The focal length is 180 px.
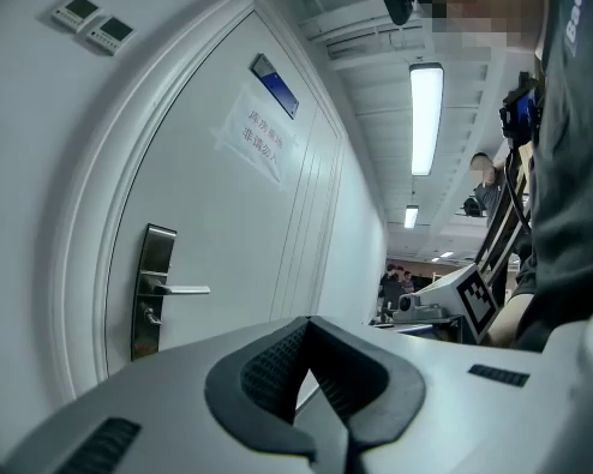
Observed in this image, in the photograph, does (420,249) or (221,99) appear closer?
(221,99)

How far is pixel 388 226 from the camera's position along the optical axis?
3.847 m

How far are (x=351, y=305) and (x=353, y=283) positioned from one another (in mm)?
267

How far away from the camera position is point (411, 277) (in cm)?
423.9

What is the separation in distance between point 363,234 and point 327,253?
43.90 inches

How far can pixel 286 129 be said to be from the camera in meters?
0.687

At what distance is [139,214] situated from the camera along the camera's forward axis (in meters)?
0.326

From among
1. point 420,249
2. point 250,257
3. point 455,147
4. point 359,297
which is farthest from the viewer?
point 420,249

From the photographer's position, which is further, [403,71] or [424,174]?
[424,174]

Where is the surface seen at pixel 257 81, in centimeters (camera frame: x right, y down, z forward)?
(-14.7, -55.5, 51.7)

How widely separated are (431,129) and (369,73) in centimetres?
62.2

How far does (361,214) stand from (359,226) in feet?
0.465

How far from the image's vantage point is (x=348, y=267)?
1.656 m

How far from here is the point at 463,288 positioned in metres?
0.132

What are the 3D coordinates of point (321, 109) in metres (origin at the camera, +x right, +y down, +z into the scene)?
(0.134, -0.732, 0.899)

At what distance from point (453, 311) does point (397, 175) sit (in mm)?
2600

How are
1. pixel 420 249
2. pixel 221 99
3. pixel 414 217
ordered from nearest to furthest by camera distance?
pixel 221 99 → pixel 414 217 → pixel 420 249

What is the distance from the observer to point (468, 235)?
302.2cm

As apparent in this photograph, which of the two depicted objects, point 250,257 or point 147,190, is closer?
point 147,190

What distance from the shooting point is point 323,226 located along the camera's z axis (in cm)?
107.0

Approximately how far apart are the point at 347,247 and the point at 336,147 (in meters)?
0.850

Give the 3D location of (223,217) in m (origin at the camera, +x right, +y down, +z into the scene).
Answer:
(-0.215, -0.056, 0.516)

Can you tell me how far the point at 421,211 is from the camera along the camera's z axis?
3.075 meters
